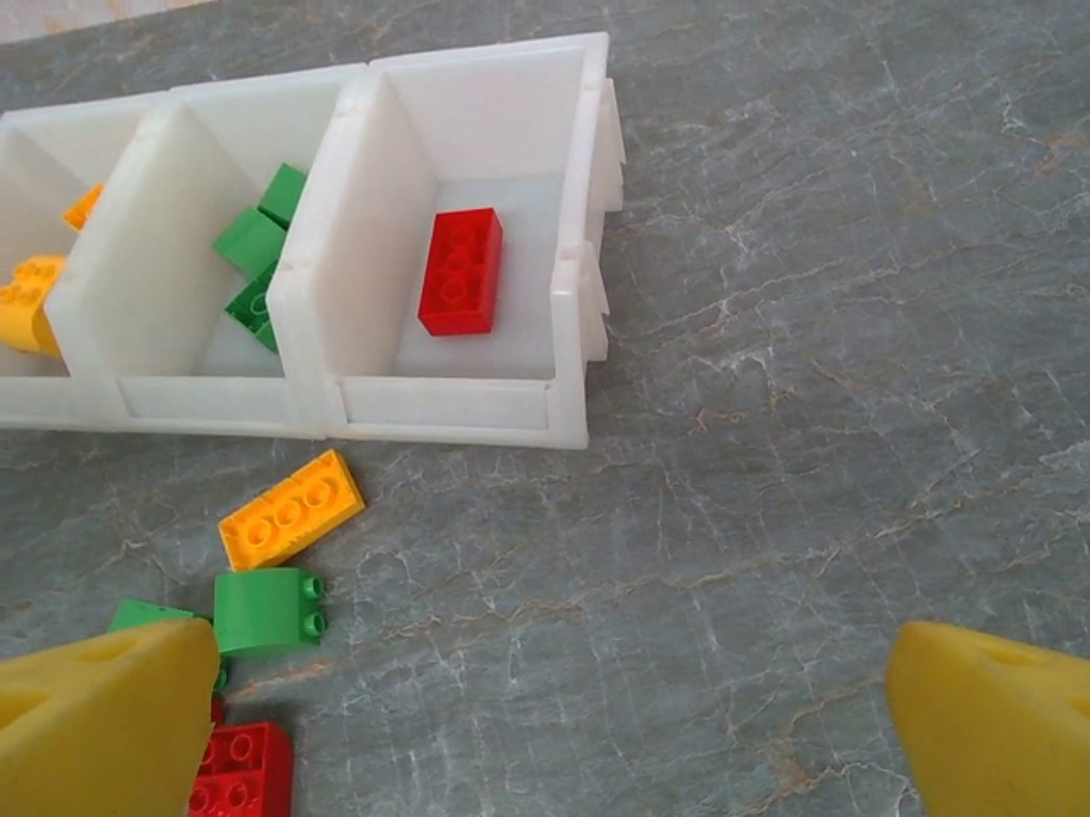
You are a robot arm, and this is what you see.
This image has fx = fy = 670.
<question>If the wrist camera rolled 180 degrees about its lens axis, on which side of the green brick at pixel (x=269, y=610) would the single red brick at pixel (x=458, y=269) appear, right or left? Answer in JSON.</question>
<answer>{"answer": "left"}</answer>
<question>Someone behind the camera has a finger on the green brick at pixel (x=269, y=610). Should I tell them to slide it right or left to reach the single red brick at pixel (x=458, y=269)? Answer in JSON.</question>
<answer>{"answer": "right"}</answer>
<question>If you stood where the camera is, facing the same way, which way, left or right, would you turn your head to look straight at the orange brick at pixel (x=292, y=508)? Answer in JSON.</question>
<answer>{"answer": "left"}</answer>
